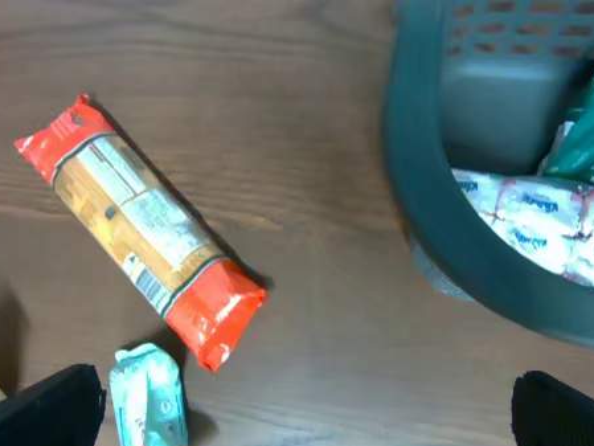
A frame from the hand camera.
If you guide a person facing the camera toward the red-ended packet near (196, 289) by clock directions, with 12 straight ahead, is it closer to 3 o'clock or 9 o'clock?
3 o'clock

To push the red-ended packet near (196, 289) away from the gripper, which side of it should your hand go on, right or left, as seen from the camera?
right

